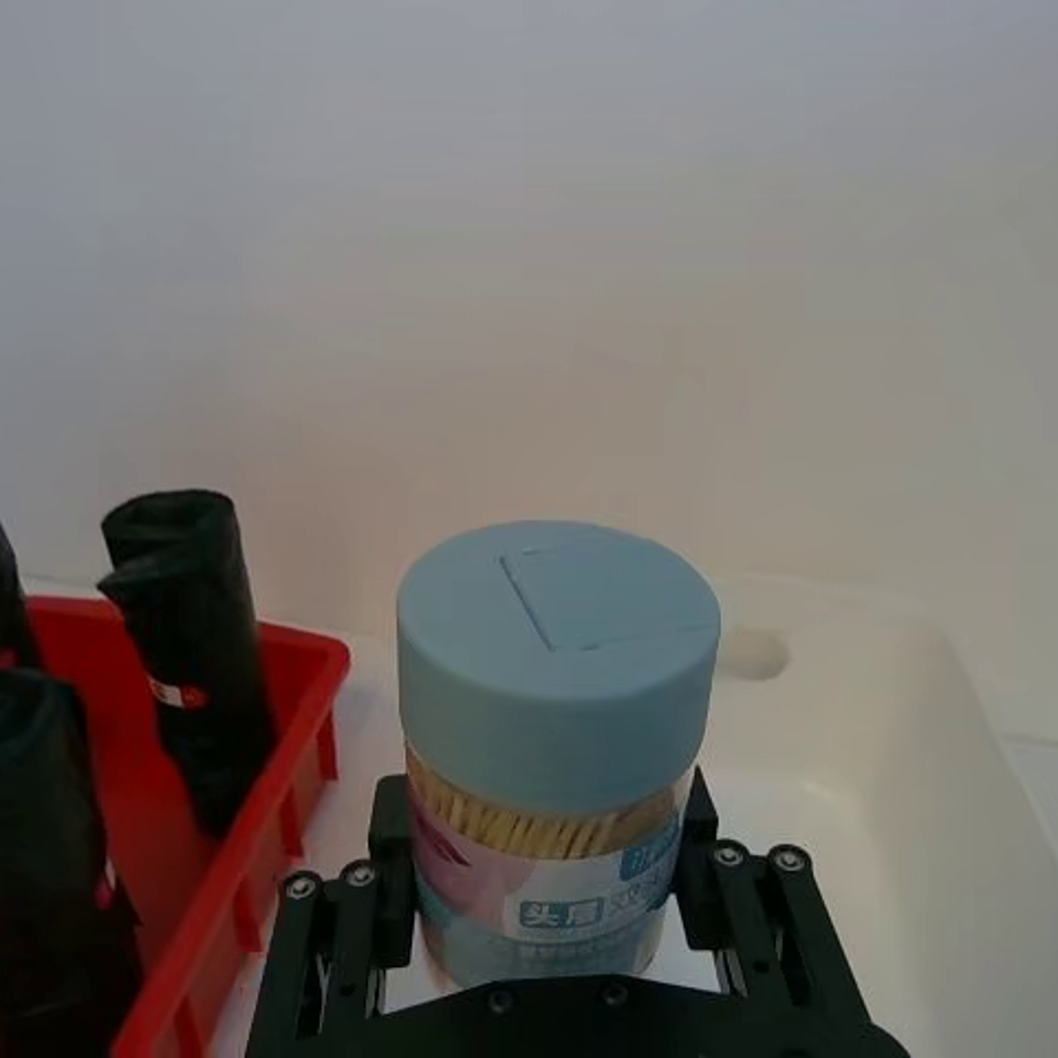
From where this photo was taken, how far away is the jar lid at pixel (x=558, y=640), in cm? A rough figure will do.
11
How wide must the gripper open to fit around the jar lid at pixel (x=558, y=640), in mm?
40
